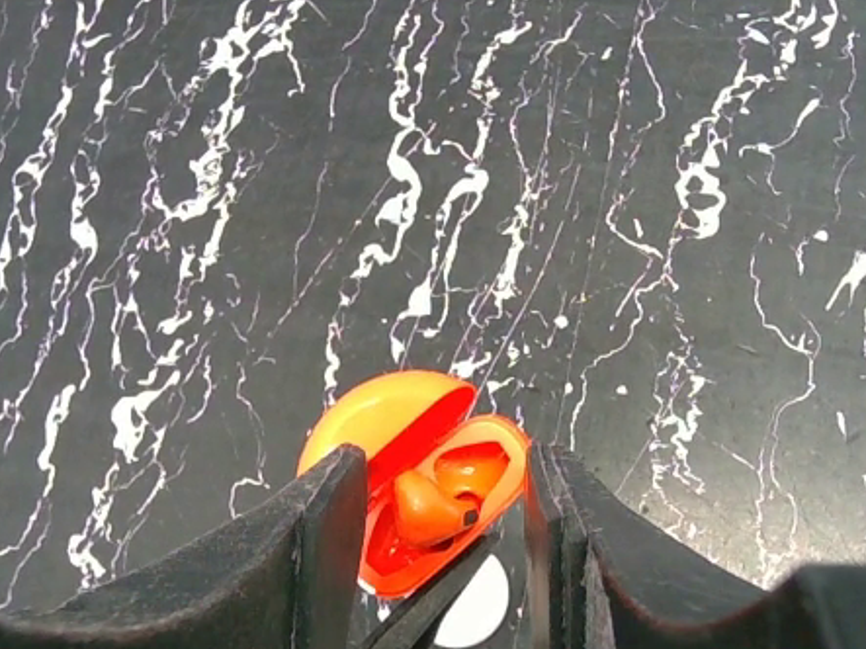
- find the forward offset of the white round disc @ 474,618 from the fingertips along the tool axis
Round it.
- 2 in
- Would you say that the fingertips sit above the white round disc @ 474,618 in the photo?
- yes
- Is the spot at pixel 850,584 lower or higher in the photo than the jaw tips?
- lower
